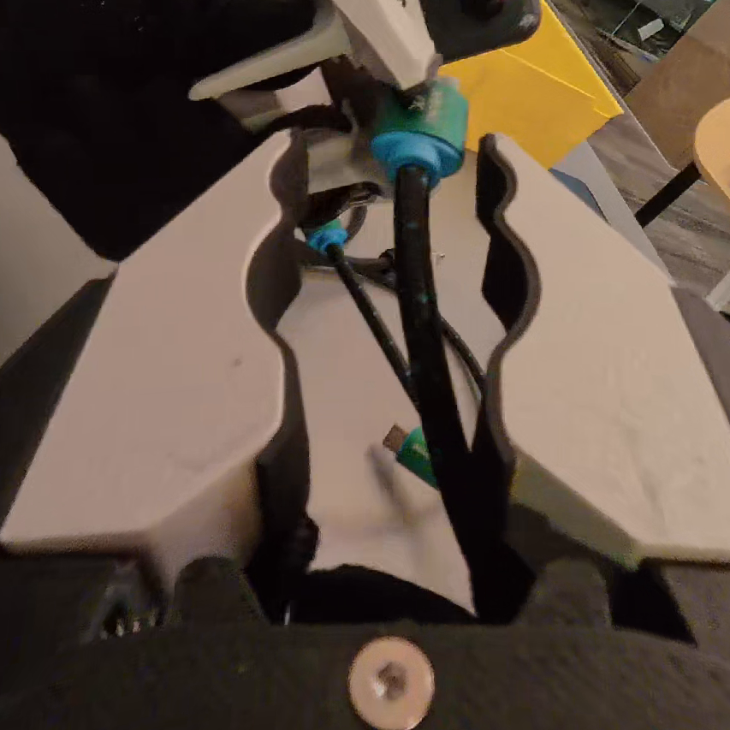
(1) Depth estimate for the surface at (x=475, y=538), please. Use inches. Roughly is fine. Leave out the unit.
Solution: 6
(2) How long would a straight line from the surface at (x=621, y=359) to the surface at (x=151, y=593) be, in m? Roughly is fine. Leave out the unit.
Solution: 0.06
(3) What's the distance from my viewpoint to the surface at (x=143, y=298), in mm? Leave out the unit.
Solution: 91
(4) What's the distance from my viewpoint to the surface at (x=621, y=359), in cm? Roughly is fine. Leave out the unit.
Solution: 8
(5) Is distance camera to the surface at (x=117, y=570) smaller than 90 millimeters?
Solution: yes
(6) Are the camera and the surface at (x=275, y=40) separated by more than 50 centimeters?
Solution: no
